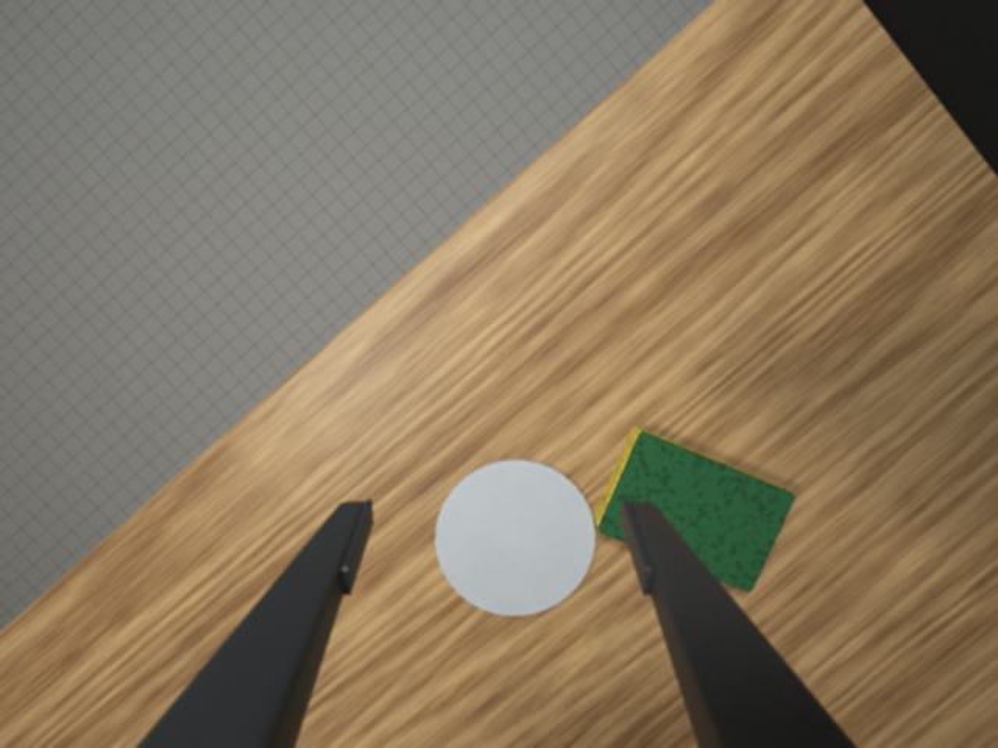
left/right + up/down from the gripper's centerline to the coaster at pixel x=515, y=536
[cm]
1.1 centimetres right, 17.2 centimetres down
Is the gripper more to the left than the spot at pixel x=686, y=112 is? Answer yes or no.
yes
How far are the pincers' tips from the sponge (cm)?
30.2 centimetres
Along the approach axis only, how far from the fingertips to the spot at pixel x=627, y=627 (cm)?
23.7 centimetres
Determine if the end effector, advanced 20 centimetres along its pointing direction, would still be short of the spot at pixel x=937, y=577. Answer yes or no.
yes
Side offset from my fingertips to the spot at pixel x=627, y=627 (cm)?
8.6 centimetres right
